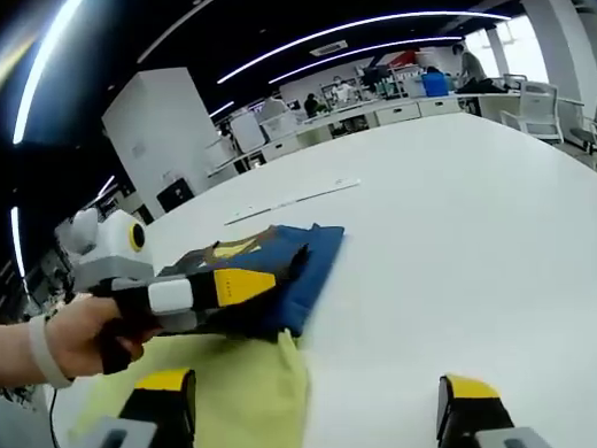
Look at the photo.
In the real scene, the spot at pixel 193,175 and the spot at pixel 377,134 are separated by 2.518 m, point to point.
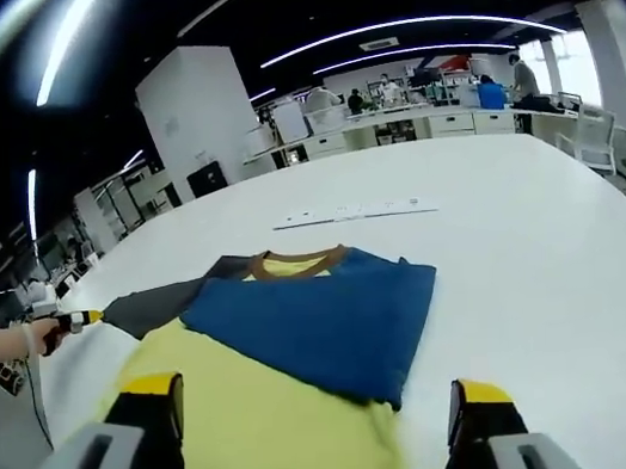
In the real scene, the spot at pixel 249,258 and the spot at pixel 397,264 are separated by 0.226 m, point to point.
